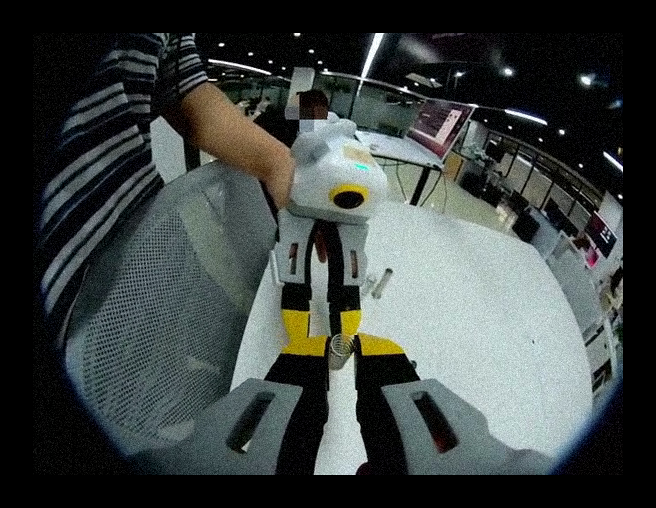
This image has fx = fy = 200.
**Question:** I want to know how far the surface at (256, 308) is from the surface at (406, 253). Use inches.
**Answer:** approx. 12.0 inches

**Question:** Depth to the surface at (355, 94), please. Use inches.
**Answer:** approx. 151.6 inches

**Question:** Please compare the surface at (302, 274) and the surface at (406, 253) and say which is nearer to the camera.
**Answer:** the surface at (302, 274)

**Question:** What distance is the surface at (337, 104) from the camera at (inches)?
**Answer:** approx. 161.4 inches

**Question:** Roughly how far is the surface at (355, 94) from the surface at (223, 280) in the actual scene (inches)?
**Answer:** approx. 216.5 inches

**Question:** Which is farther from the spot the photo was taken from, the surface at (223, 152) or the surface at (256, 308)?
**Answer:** the surface at (256, 308)

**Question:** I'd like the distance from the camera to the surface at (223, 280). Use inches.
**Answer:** approx. 9.4 inches

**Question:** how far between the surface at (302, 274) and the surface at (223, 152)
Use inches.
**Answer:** approx. 7.4 inches

